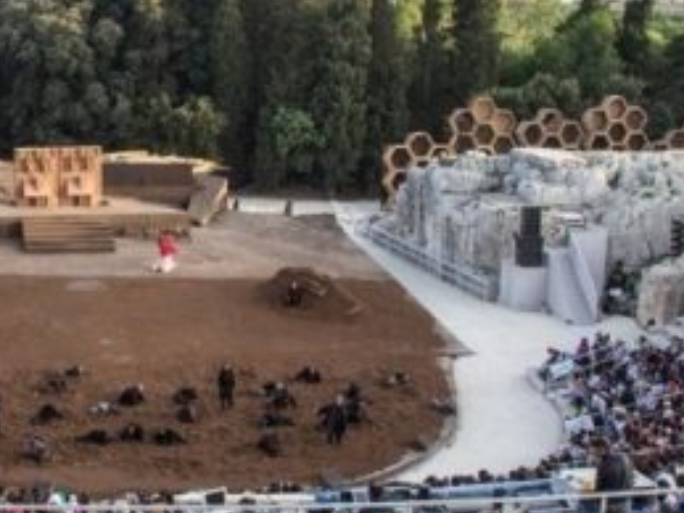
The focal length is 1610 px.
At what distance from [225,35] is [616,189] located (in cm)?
1737

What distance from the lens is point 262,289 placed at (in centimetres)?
3567

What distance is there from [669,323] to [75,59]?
25883mm

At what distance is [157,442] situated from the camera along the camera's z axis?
25.8m

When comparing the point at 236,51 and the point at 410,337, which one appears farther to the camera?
the point at 236,51

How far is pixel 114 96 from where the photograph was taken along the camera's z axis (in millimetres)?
53736

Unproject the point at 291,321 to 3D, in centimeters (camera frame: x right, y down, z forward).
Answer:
(-106, 136, 3377)

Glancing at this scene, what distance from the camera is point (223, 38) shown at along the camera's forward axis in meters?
52.9

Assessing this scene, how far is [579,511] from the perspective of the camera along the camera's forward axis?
17333mm

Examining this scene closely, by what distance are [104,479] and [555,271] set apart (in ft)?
49.8

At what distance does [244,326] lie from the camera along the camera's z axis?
33086 millimetres

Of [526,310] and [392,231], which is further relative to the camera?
[392,231]

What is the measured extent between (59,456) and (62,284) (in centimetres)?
1090

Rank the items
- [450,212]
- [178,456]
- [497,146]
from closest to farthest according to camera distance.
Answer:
1. [178,456]
2. [450,212]
3. [497,146]

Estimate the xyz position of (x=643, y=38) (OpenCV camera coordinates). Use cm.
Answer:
(1035, -756, 5737)

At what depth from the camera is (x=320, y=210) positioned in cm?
5063

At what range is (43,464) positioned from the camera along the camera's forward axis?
24.9 metres

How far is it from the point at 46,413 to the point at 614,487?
12419mm

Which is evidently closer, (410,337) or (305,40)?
(410,337)

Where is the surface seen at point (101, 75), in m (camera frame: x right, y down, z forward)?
(-8.13, -6.15, 53.99)

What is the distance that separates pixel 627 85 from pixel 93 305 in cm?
2554

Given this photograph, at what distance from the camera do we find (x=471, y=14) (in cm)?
5371

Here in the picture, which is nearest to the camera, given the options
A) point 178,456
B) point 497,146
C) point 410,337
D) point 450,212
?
point 178,456
